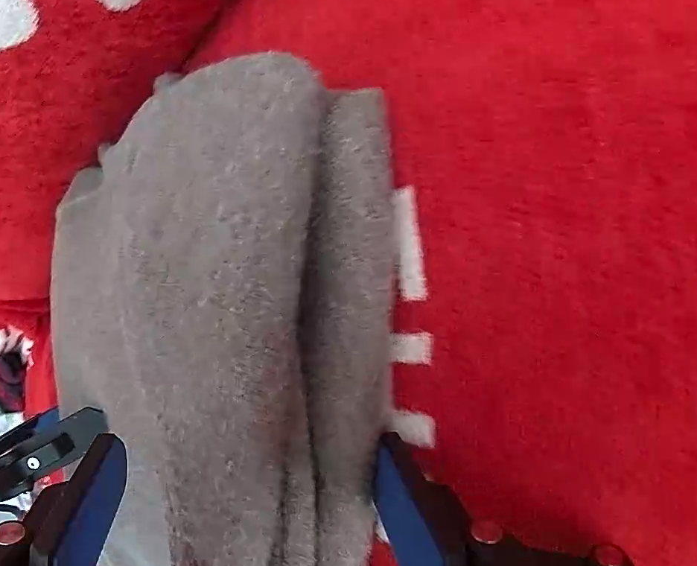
Operator: Which is the far one, the spot at pixel (x=433, y=430) or the spot at pixel (x=1, y=389)? Tell me briefly.
Robot: The spot at pixel (x=1, y=389) is further.
Operator: need distance the spot at pixel (x=277, y=171) to the spot at pixel (x=228, y=414)
Tell me briefly.
Robot: About 6.3 centimetres, straight-line.
Operator: Tell me the distance from the viewpoint to the spot at pixel (x=228, y=414). Tell me briefly.
Robot: About 11.1 centimetres.
